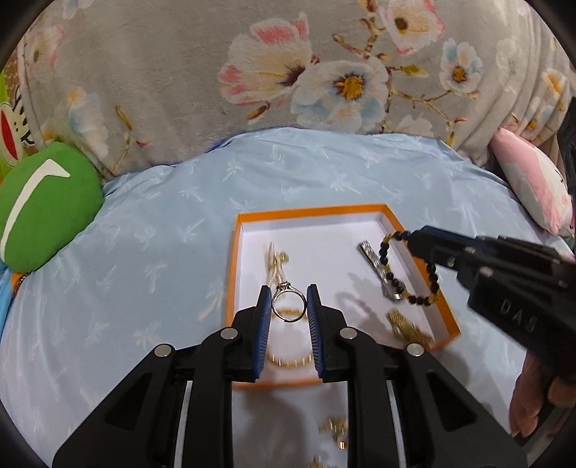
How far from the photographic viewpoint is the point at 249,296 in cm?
22.3

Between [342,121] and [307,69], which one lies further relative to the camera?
[342,121]

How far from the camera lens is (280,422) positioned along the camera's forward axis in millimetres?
128

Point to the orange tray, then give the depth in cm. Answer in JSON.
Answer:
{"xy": [441, 304], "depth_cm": 17.6}

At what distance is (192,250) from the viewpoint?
0.274 metres

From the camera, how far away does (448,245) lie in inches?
4.17

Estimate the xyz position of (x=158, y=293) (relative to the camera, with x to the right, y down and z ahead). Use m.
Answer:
(-0.154, 0.070, 0.223)

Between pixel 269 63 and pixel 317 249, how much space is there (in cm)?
34.3

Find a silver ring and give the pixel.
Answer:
(288, 306)

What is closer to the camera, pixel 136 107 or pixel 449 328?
pixel 449 328

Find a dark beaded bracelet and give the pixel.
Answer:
[406, 288]

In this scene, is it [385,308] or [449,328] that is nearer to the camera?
[449,328]

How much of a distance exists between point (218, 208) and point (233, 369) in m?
0.298

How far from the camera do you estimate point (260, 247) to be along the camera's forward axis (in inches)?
10.85

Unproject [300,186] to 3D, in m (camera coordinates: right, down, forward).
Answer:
(0.020, -0.079, 0.366)

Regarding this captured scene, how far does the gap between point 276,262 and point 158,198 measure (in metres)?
0.256

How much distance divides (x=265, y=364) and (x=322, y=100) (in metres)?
0.459

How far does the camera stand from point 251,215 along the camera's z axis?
282mm

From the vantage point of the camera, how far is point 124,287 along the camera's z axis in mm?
225

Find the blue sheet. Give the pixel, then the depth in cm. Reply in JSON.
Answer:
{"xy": [144, 252], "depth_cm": 27.0}

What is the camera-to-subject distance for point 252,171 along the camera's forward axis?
0.385 meters
